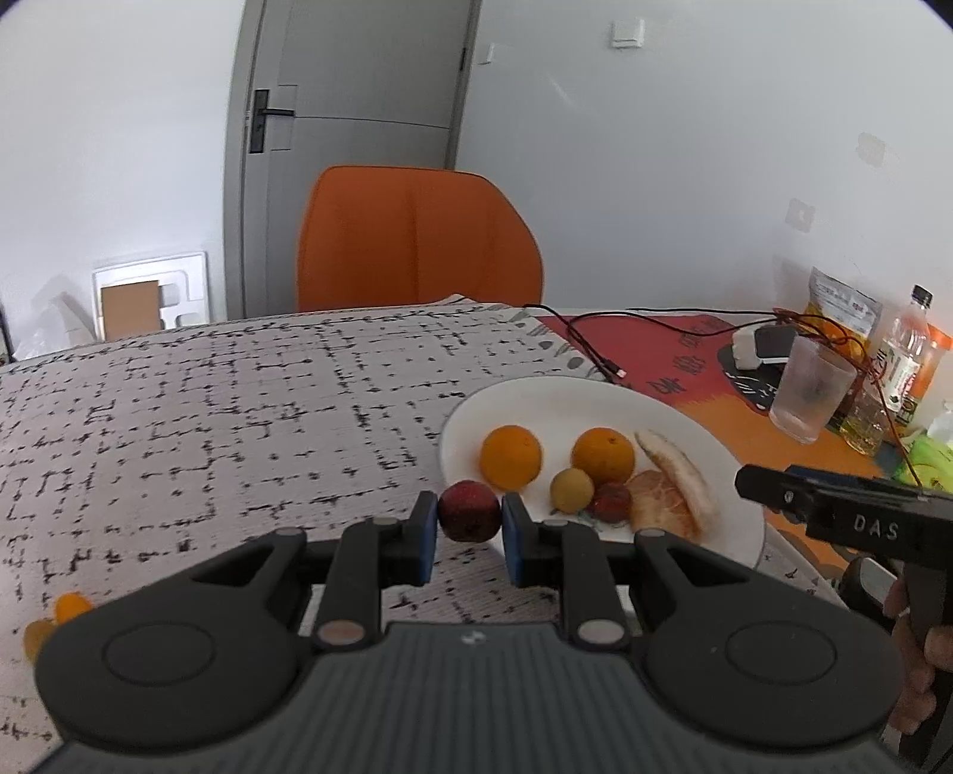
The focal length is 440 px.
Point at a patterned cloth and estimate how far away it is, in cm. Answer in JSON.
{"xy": [147, 455], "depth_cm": 23.4}
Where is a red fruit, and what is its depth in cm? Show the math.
Location: (468, 509)
Opposite edges: (469, 480), (469, 542)
Size in pixels = 542 − 480 = 62 px
True size ≈ 2.1 cm
Depth = focal length × true size / size in pixels = 440 × 2.1 / 62 = 14.9 cm
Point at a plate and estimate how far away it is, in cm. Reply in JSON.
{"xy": [557, 409], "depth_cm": 32.2}
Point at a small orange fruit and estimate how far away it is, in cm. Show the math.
Location: (511, 455)
Opposite edges: (479, 458), (542, 458)
Size in pixels = 542 − 479 = 63 px
True size ≈ 3.7 cm
Depth = focal length × true size / size in pixels = 440 × 3.7 / 63 = 25.8 cm
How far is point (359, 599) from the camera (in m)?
0.068
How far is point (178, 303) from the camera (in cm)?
134.7
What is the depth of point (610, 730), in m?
0.040
